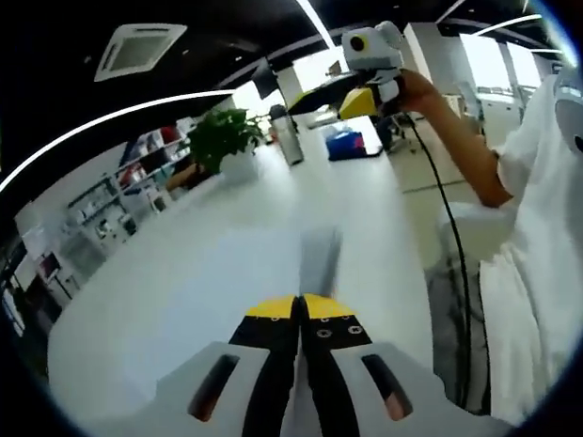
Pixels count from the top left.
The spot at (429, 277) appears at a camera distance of 224 mm.
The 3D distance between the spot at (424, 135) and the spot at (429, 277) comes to 4358 mm.
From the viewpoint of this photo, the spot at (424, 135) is 3228 mm away.
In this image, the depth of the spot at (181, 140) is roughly 5241 mm.
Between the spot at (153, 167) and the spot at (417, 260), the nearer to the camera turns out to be the spot at (417, 260).
